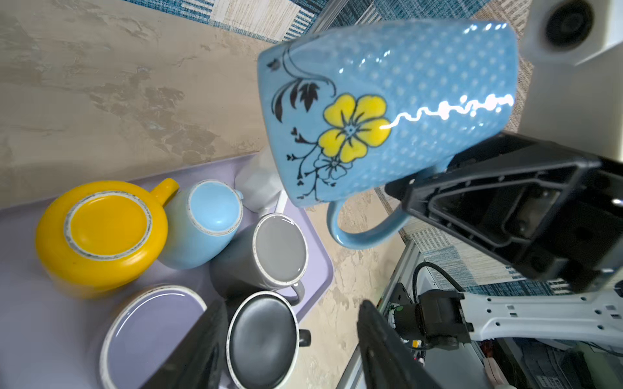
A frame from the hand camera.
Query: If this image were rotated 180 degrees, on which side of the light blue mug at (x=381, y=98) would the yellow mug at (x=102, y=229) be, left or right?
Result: right
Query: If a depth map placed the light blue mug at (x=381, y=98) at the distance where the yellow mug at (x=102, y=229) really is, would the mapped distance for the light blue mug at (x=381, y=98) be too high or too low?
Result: too high
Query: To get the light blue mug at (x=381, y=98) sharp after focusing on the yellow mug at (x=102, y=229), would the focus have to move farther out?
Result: no
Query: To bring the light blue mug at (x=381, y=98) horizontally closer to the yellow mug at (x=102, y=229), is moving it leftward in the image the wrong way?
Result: no
